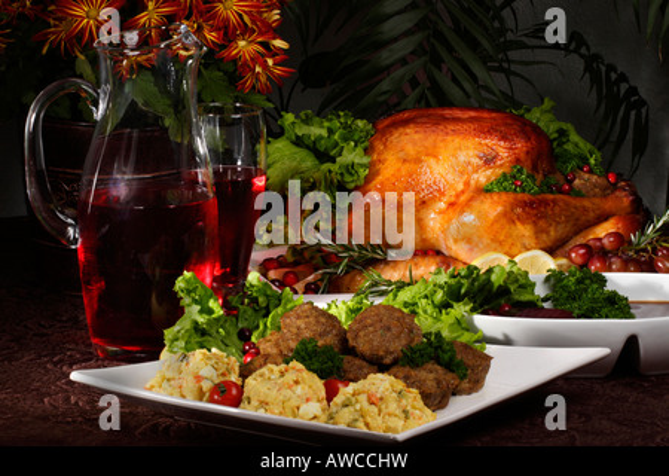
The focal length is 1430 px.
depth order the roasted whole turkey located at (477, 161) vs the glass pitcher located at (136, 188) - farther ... The roasted whole turkey.
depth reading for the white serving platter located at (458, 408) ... 955 mm.
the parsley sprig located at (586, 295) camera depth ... 1084 mm.
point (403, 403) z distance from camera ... 907 mm.
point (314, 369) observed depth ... 955 mm.
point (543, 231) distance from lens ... 1459 mm.
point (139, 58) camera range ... 1035 mm.
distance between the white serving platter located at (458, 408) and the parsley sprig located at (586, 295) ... 183 mm.
